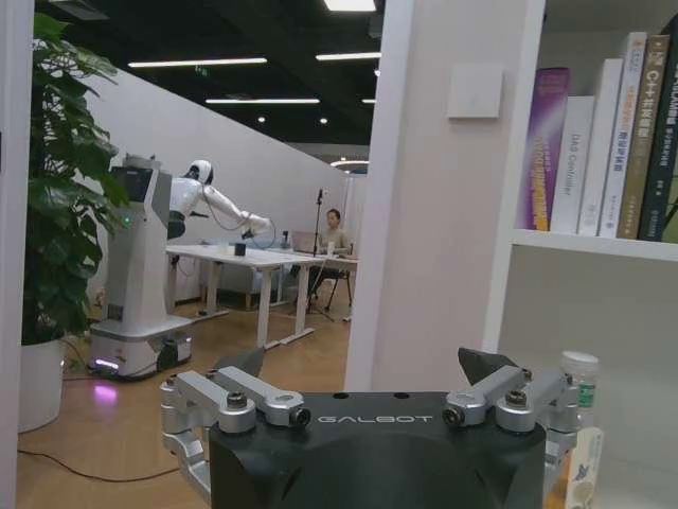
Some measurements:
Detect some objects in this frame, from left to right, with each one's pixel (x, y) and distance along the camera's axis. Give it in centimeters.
1. green potted plant: [72, 190]; 173.0 cm
2. white mobile robot: [137, 336]; 244.4 cm
3. black cup: [239, 249]; 324.6 cm
4. grey sofa: [245, 281]; 453.2 cm
5. white desk: [265, 262]; 312.9 cm
6. laptop: [302, 242]; 474.5 cm
7. white light switch: [476, 89]; 72.0 cm
8. book: [547, 119]; 51.9 cm
9. book: [570, 177]; 51.2 cm
10. plastic bottle: [584, 368]; 48.1 cm
11. book: [609, 80]; 48.7 cm
12. book: [635, 45]; 47.8 cm
13. book: [647, 107]; 47.6 cm

